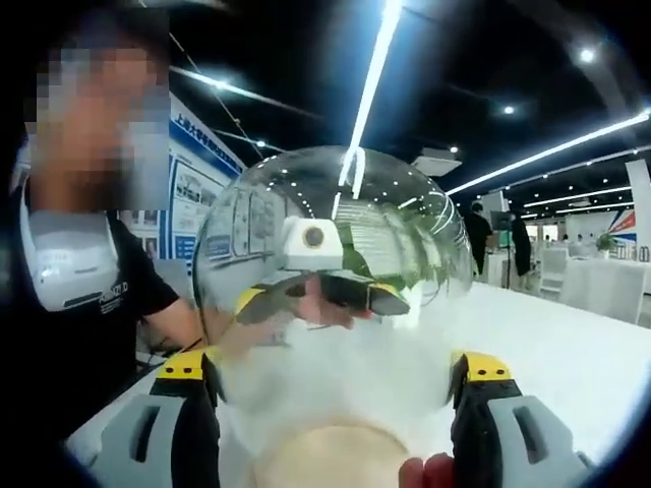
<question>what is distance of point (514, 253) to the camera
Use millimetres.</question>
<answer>2900 millimetres</answer>
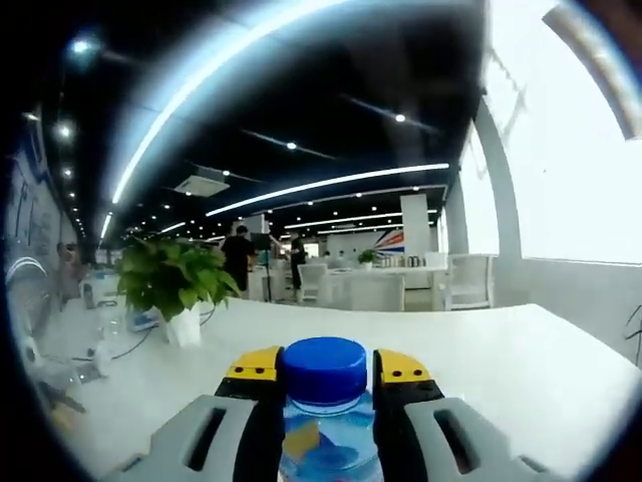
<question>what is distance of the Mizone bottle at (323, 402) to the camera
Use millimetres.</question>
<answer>75 millimetres</answer>
